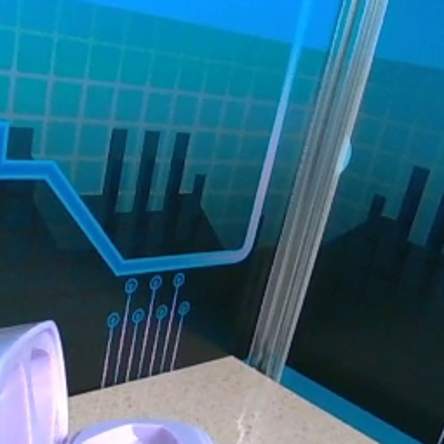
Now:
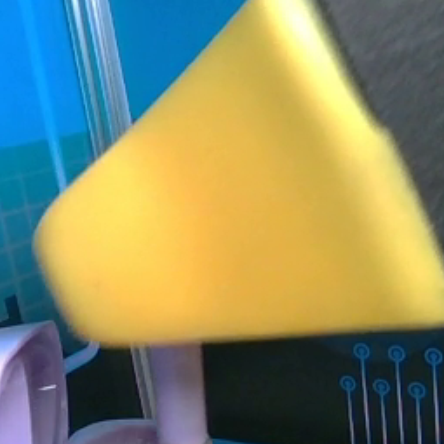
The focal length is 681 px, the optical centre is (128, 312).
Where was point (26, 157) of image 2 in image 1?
[268, 53]
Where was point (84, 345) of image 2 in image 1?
[239, 246]
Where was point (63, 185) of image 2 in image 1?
[286, 93]
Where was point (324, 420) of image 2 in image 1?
[425, 403]
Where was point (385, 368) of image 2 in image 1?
out of view
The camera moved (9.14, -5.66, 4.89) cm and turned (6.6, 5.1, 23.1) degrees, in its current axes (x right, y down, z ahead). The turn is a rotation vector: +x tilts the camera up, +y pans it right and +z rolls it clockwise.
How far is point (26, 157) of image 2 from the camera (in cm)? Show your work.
Same point in image 1: (268, 53)
Lens distortion: small
Corrected for the turn = (268, 53) rotated by (-6.6, -5.1, -23.1) degrees = (111, 119)
Disparity in x = 111 - 26 = 85 px
Pixels from centre = 111 - 128 = -17 px
Depth = (focal length * move right - pixels from centre * move ahead) / disparity = (681 * 9.14 - (-17) * 4.89) / 85 = (6224.34 - (-83.13)) / 85 = 6307.47 / 85 = 74.2 cm
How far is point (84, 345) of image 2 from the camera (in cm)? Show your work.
Same point in image 1: (239, 246)
Lens distortion: small
Corrected for the turn = (239, 246) rotated by (-6.6, -5.1, -23.1) degrees = (160, 297)
Disparity in x = 160 - 84 = 76 px
Pixels from centre = 160 - 128 = 32 px
Depth = (focal length * move right - pixels from centre * move ahead) / disparity = (681 * 9.14 - 32 * 4.89) / 76 = (6224.34 - 156.48) / 76 = 6067.86 / 76 = 79.8 cm
